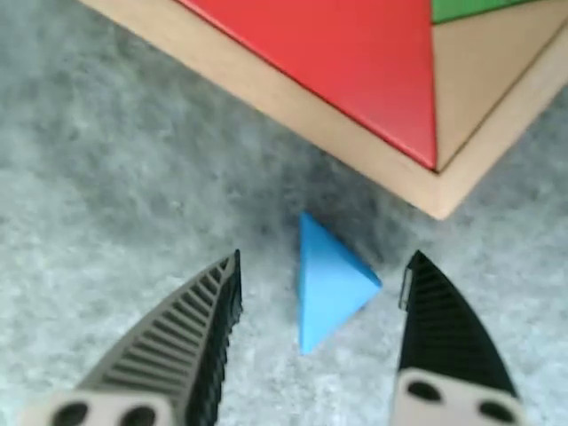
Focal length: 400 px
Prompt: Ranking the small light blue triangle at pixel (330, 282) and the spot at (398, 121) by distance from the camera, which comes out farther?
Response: It's the small light blue triangle at pixel (330, 282).

